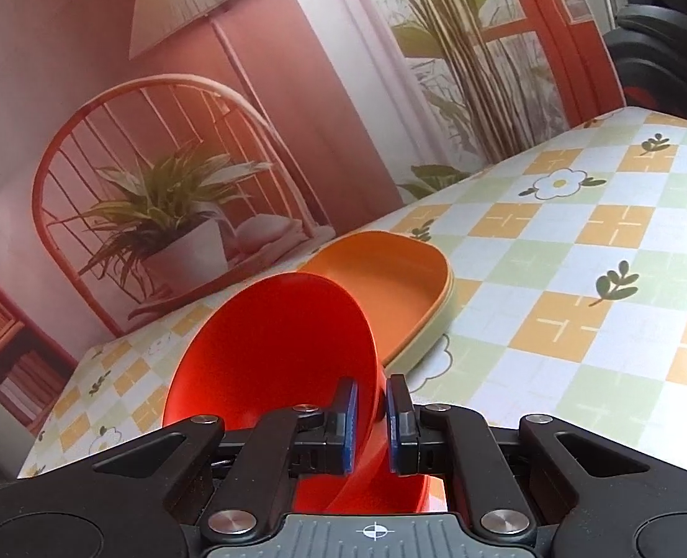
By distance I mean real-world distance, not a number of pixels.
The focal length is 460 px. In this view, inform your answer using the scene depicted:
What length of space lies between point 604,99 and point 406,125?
1.053 feet

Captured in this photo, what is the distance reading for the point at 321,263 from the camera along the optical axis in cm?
42.2

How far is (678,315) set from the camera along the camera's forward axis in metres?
0.237

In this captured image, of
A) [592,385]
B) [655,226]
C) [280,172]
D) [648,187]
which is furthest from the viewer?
[280,172]

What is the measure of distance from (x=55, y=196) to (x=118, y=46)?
0.246 m

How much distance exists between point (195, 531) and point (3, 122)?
727 millimetres

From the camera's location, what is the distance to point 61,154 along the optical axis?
57.2cm

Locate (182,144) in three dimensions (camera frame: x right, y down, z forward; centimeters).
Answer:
(-23.0, -19.0, 61.2)

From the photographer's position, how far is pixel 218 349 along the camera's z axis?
20.3 cm

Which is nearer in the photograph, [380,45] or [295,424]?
[295,424]

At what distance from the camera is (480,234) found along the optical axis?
0.424m

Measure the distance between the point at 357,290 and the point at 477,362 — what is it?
5.34 inches

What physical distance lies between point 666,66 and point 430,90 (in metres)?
0.405

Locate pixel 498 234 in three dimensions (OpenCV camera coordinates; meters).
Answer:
(0.140, -0.040, 0.406)

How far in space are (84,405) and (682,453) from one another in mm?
667

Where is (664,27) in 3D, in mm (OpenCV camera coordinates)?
(486, -389, 503)

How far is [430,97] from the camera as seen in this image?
2.026ft

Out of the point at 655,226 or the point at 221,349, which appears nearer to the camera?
the point at 221,349

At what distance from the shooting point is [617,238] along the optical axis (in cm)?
31.9

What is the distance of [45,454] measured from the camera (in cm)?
51.2

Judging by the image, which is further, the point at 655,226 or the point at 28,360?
the point at 28,360

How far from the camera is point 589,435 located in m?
0.079

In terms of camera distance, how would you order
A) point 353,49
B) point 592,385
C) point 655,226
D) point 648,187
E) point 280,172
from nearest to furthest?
point 592,385 < point 655,226 < point 648,187 < point 353,49 < point 280,172
